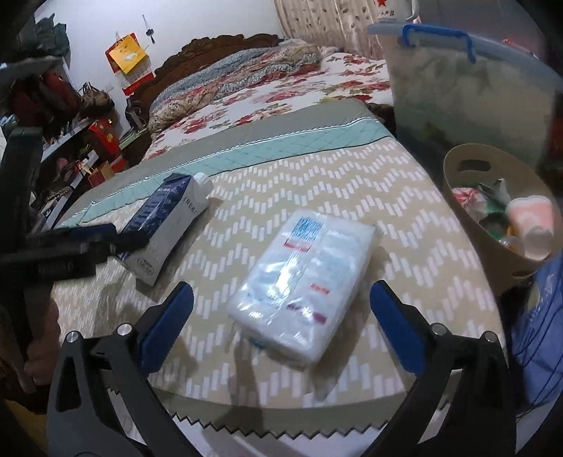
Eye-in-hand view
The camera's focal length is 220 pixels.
Let me know the depth of the tissue pack at (302, 281). 11 centimetres.
what depth is the white cap at (202, 179) at 23 centimetres.
Taking 50 centimetres as the threshold, is pixel (299, 60) beyond it from the camera? Yes or no? Yes.
distance camera pixel (377, 58) 98 centimetres.
The tissue pack at (302, 281) is how far from the white cap at (202, 179)? 17 centimetres.
